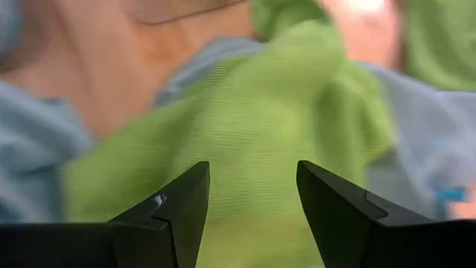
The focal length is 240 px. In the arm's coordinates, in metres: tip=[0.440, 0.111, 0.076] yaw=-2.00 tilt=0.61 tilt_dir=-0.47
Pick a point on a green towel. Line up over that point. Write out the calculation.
Green towel: at (286, 105)
Spot straight below the gripper: (257, 176)
Offset right in the picture ≈ 0.021 m
Offset up in the picture ≈ 0.044 m
Picture right, in the arm's axes = (cos(yaw), sin(yaw)) = (cos(-2.00), sin(-2.00)) = (-0.416, -0.909)
Picture up, in the arm's axes = (-sin(yaw), cos(yaw)) = (0.909, -0.416)
Move = offset right × picture right + offset up × picture up = 0.021 × (-0.416, -0.909) + 0.044 × (0.909, -0.416) = (0.031, -0.037) m
Target = tip + move = (0.440, 0.111) + (0.031, -0.037) = (0.471, 0.074) m
Distance to move = √(0.031² + (-0.037)²) = 0.048 m
Lined up before the move (within 0.02 m)? 0.048 ≥ 0.02, so no
